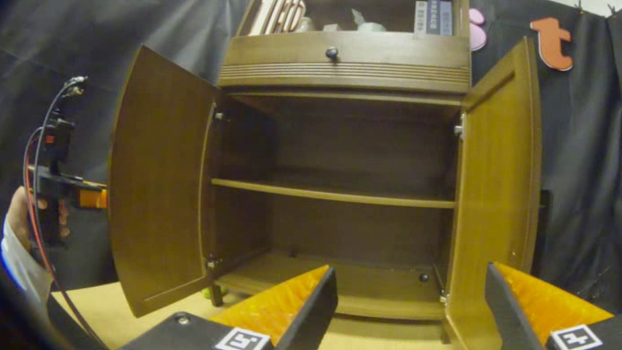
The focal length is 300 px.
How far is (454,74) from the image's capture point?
47.9 cm

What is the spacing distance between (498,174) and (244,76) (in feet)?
1.816

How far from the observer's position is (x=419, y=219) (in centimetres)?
83.4

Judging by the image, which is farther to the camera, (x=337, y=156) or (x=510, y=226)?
(x=337, y=156)

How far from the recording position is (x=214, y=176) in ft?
2.155

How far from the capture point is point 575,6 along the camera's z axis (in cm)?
66.1

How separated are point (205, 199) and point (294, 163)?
0.368 m

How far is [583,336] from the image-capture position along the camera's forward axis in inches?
1.78

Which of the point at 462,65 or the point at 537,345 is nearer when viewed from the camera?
the point at 537,345

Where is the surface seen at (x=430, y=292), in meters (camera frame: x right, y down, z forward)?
(0.283, 0.358, 0.651)

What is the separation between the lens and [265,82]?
0.592 m

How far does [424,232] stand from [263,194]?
0.526 m

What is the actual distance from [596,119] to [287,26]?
4.003 ft

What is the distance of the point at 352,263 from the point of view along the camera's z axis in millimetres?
895

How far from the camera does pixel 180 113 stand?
53.1 centimetres

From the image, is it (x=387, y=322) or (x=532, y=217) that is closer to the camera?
(x=532, y=217)

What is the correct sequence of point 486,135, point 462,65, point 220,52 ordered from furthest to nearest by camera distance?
1. point 220,52
2. point 462,65
3. point 486,135

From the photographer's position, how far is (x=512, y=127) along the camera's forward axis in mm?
244

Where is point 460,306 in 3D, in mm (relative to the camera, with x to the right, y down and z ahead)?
(234, 269, 403)

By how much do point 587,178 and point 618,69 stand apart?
585 millimetres

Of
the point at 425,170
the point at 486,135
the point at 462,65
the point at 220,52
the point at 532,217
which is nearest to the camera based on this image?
the point at 532,217

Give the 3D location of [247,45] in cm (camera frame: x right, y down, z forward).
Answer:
(-17.5, -33.4, 61.6)

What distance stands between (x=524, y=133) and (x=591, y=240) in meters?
0.950
